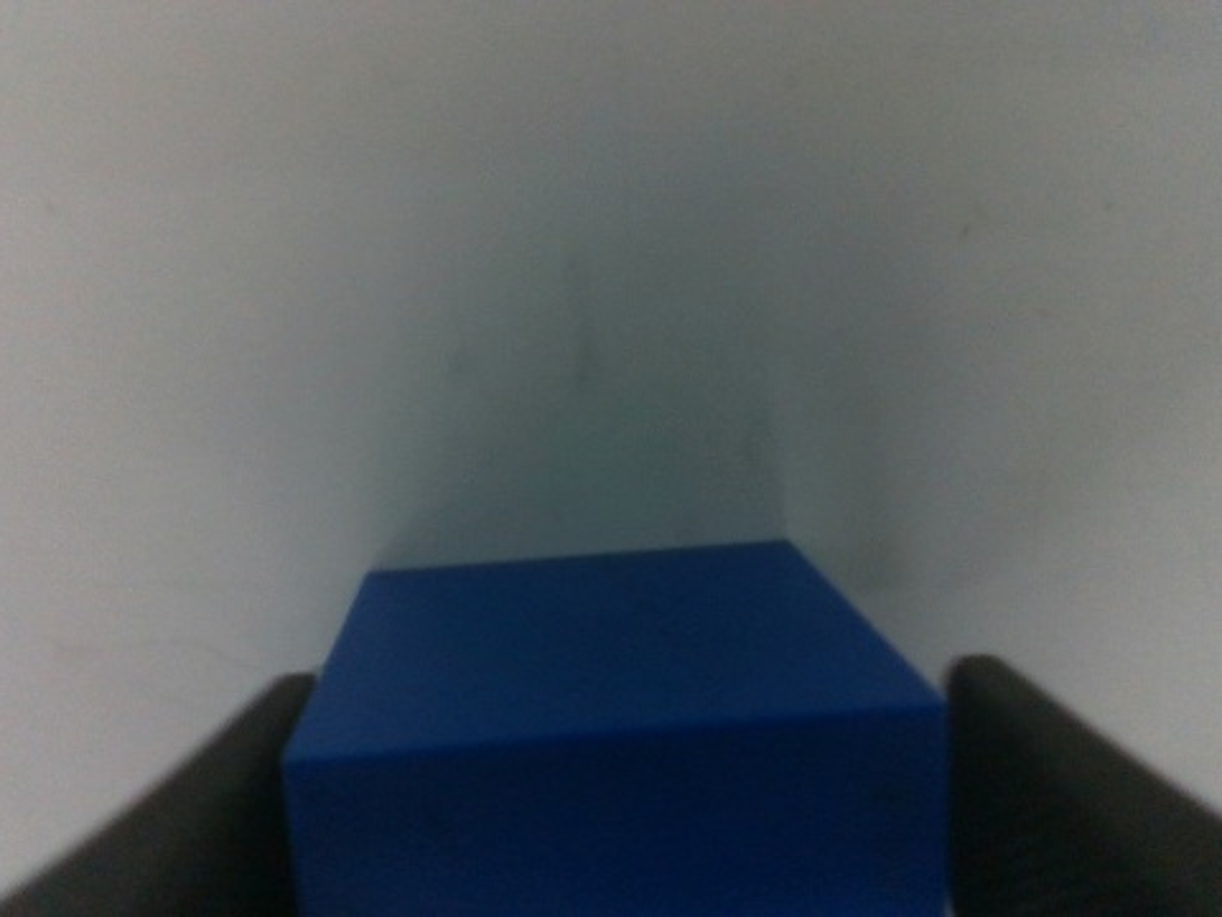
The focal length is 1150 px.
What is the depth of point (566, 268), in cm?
14.0
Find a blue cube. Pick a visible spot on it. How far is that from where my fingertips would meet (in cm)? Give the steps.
Where the fingertips would meet: pixel (649, 741), depth ≈ 11.9 cm
Blue cube: pixel (619, 734), depth ≈ 9.5 cm
Ahead = object depth - fingertip depth = 9.5 - 11.9 = -2.4 cm
Right of the fingertips ≈ -0.3 cm
Down from the fingertips ≈ -0.6 cm
Total distance = √(ahead² + right² + down²) = √((-2.4)² + (-0.3)² + (-0.6)²) = 2.5 cm
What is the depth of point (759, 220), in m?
0.141
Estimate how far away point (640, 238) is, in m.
0.140
